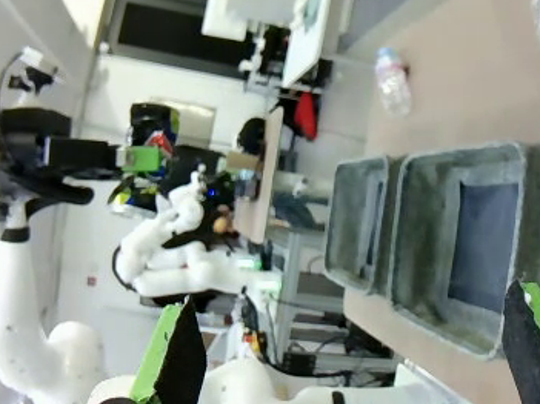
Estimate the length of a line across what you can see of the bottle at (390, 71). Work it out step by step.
Physical size ≈ 13.4 cm
Edge pixels: (385, 47), (399, 115)
Size in pixels = √((399 − 385)² + (115 − 47)²) = 69 px
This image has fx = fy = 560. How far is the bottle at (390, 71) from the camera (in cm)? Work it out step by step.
Distance = focal length × physical size ÷ size in pixels = 560 × 13.4 ÷ 69 = 108.8 cm
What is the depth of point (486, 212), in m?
0.69
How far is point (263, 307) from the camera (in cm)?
246.2
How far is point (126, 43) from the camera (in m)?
5.59
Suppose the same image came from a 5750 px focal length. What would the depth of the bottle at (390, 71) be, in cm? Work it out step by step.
Distance = focal length × physical size ÷ size in pixels = 5750 × 13.4 ÷ 69 = 1116.7 cm
